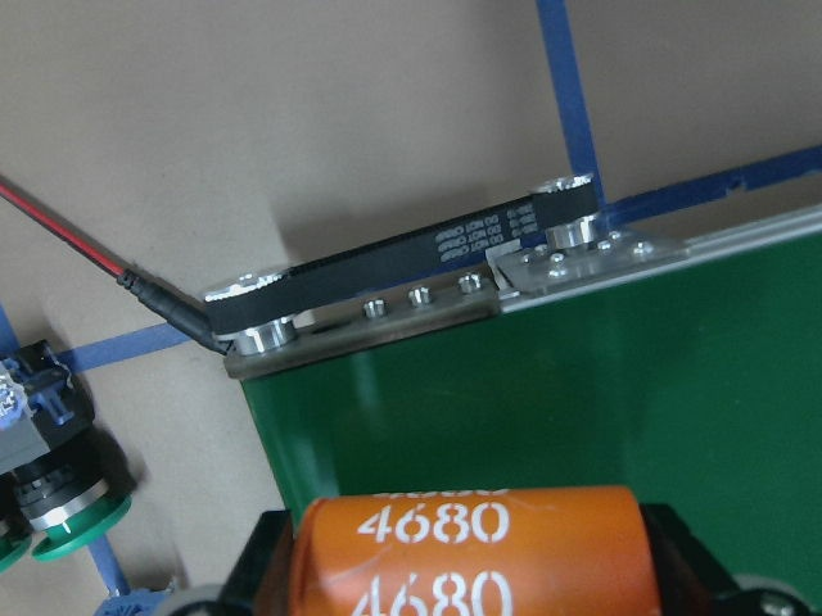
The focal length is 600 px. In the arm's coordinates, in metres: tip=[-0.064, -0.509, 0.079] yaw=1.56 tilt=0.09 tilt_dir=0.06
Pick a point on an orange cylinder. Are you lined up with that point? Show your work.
Orange cylinder: pixel (504, 552)
Going straight down, the gripper lands at: (456, 490)
Gap right in the image ≈ 0.007 m
Gap up in the image ≈ 0.013 m (measured parallel to the ground, though from here the point appears below the landing spot)
Image right, in the arm's axes = (cos(yaw), sin(yaw)) = (cos(1.56), sin(1.56)) = (0.011, 1.000)
Image up, in the arm's axes = (-sin(yaw), cos(yaw)) = (-1.000, 0.011)
Move = gap right × image right + gap up × image up = 0.007 × (0.011, 1.000) + 0.013 × (-1.000, 0.011) = (-0.013, 0.007) m
Goal = tip + move = (-0.064, -0.509) + (-0.013, 0.007) = (-0.077, -0.502) m
Distance to move = √((-0.013)² + 0.007²) = 0.015 m
Lined up (within 0.02 m)? 0.015 < 0.02, so yes
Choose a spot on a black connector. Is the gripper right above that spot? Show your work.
Black connector: pixel (181, 315)
Going straight down, the gripper lands at: (456, 490)
Gap right in the image ≈ -0.102 m
Gap up in the image ≈ 0.043 m
Image right, in the arm's axes = (cos(yaw), sin(yaw)) = (cos(1.56), sin(1.56)) = (0.011, 1.000)
Image up, in the arm's axes = (-sin(yaw), cos(yaw)) = (-1.000, 0.011)
Move = gap right × image right + gap up × image up = -0.102 × (0.011, 1.000) + 0.043 × (-1.000, 0.011) = (-0.044, -0.102) m
Goal = tip + move = (-0.064, -0.509) + (-0.044, -0.102) = (-0.108, -0.611) m
Distance to move = √((-0.044)² + (-0.102)²) = 0.111 m
Lined up (within 0.02 m)? 0.111 ≥ 0.02, so no
